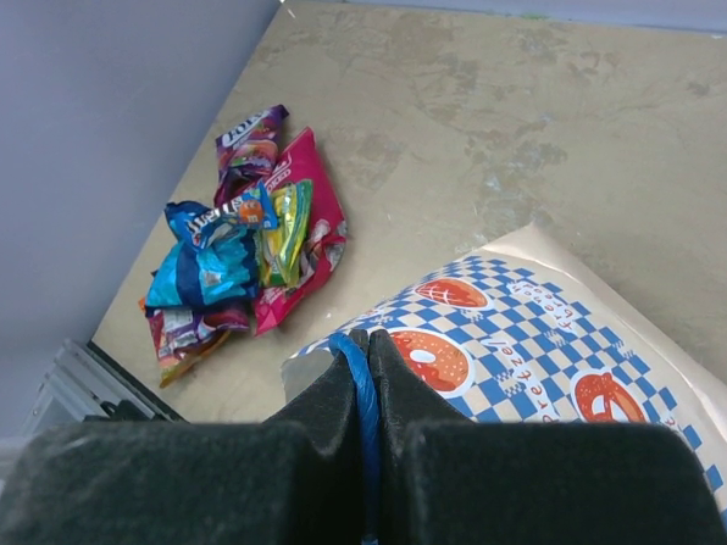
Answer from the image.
Prompt: Is the point at (193, 239) located more distant from the camera compared to the point at (145, 410)? Return a boolean.
Response: False

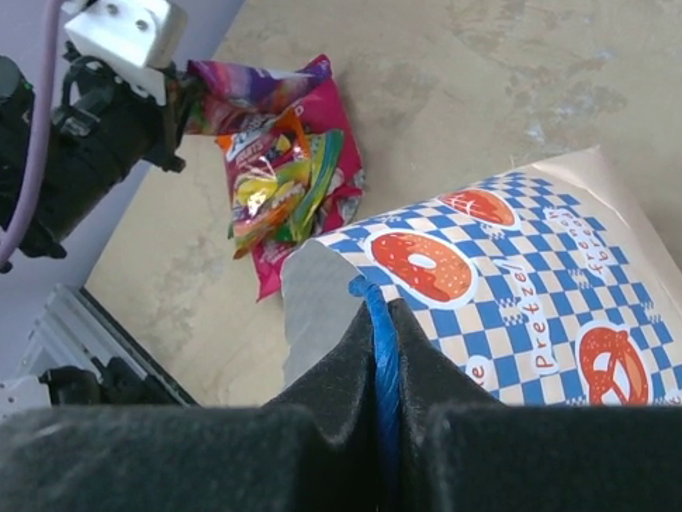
Prompt: Is the point at (497, 144) located more distant from the camera compared to the point at (76, 186)? Return a boolean.
Response: True

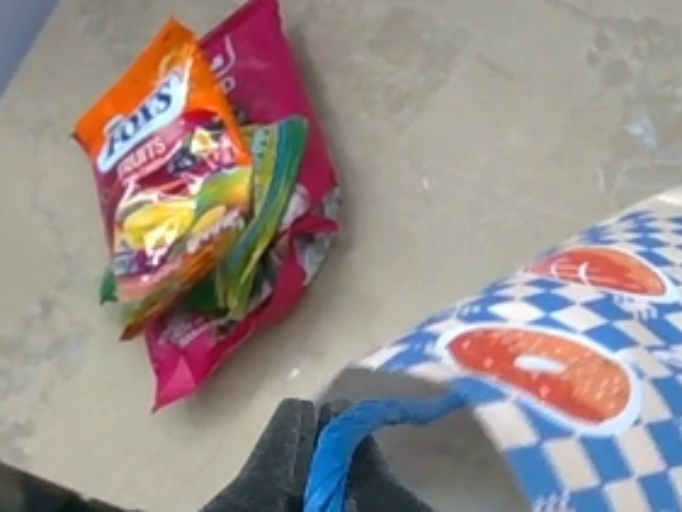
Prompt: Is the point at (188, 406) located more distant from the camera compared to the point at (251, 503)? Return a boolean.
Response: True

